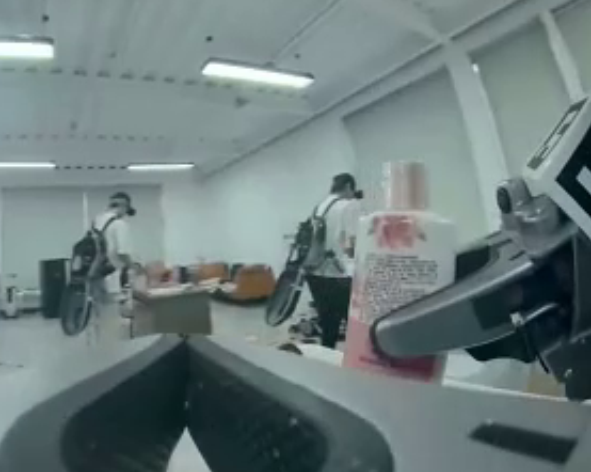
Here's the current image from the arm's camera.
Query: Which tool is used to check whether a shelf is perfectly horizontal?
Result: A spirit level
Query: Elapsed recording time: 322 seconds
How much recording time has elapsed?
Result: 322 seconds
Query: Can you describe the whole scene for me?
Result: A bottle with a pink and white floral label stands close to the camera, with dark gripper parts around it. Behind it is a bright, white-walled room where two people wearing dark backpacks and headgear stand near tables and boxes. Long ceiling lights hang overhead.
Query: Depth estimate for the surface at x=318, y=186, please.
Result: about 485 cm
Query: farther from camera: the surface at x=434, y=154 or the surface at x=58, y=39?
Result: the surface at x=434, y=154
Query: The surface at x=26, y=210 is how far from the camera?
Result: about 432 cm
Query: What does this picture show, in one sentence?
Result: It shows a close-up of a pink and white bottle beside dark gripper parts, with two people wearing backpacks in a large white room behind.
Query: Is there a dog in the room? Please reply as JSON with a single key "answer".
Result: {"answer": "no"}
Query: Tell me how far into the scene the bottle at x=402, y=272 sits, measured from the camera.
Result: about 20 cm
